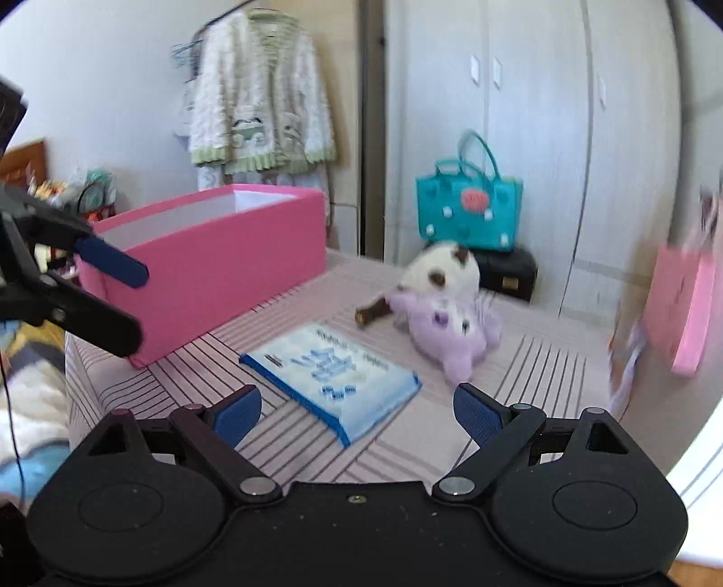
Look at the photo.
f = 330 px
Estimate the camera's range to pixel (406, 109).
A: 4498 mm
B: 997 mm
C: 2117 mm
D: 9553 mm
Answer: B
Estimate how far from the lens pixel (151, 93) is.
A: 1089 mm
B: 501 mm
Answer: A
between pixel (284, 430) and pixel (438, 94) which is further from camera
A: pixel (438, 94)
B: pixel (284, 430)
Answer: A
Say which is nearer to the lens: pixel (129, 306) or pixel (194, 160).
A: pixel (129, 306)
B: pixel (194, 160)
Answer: A
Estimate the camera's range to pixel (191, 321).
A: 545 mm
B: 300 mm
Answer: B
